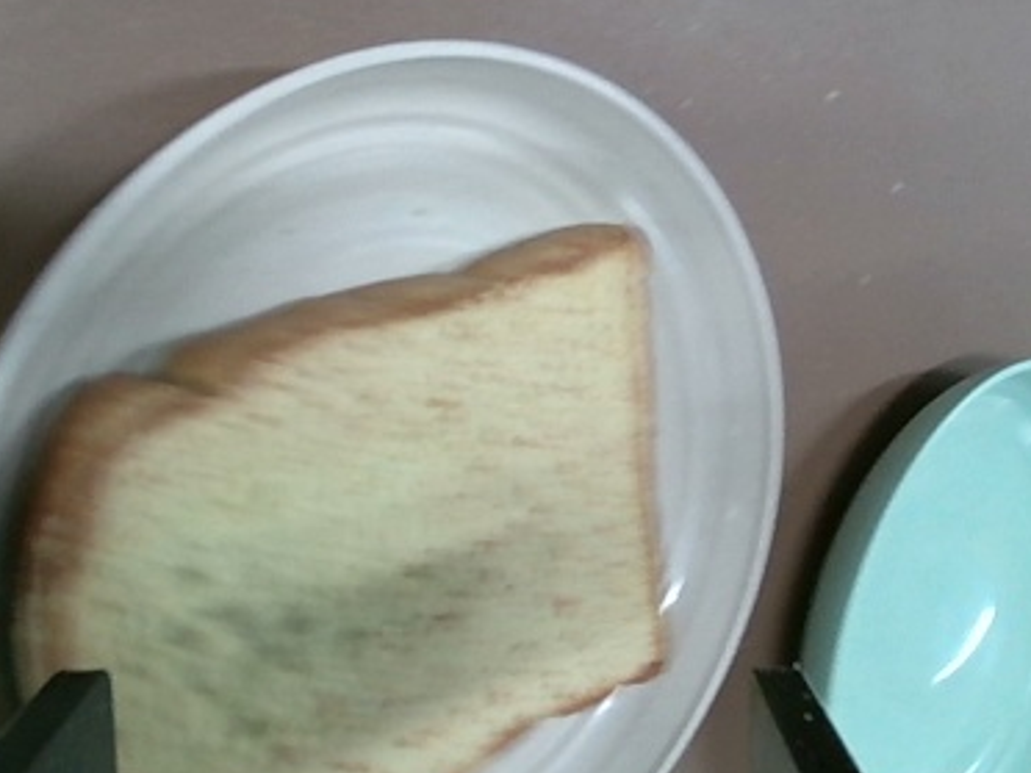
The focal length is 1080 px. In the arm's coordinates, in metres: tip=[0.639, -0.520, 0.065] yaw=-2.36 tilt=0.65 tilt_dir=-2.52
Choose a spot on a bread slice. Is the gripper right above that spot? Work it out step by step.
Bread slice: at (347, 549)
Where the gripper would land: (294, 581)
Error right in the picture ≈ 0.013 m
Error up in the picture ≈ 0.003 m
Picture right, in the arm's axes = (cos(yaw), sin(yaw)) = (cos(-2.36), sin(-2.36)) = (-0.710, -0.704)
Picture up, in the arm's axes = (-sin(yaw), cos(yaw)) = (0.704, -0.710)
Move = error right × picture right + error up × picture up = 0.013 × (-0.710, -0.704) + 0.003 × (0.704, -0.710) = (-0.007, -0.011) m
Target = tip + move = (0.639, -0.520) + (-0.007, -0.011) = (0.632, -0.531) m
Length of the move = √((-0.007)² + (-0.011)²) = 0.013 m
Lined up (within 0.02 m)? 0.013 < 0.02, so yes
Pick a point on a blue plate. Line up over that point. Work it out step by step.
Blue plate: at (971, 599)
Where the gripper would land: (294, 581)
Error right in the picture ≈ 0.283 m
Error up in the picture ≈ -0.102 m
Picture right, in the arm's axes = (cos(yaw), sin(yaw)) = (cos(-2.36), sin(-2.36)) = (-0.710, -0.704)
Picture up, in the arm's axes = (-sin(yaw), cos(yaw)) = (0.704, -0.710)
Move = error right × picture right + error up × picture up = 0.283 × (-0.710, -0.704) + (-0.102) × (0.704, -0.710) = (-0.273, -0.127) m
Target = tip + move = (0.639, -0.520) + (-0.273, -0.127) = (0.366, -0.647) m
Length of the move = √((-0.273)² + (-0.127)²) = 0.301 m
Lined up before moving (within 0.02 m)? 0.301 ≥ 0.02, so no
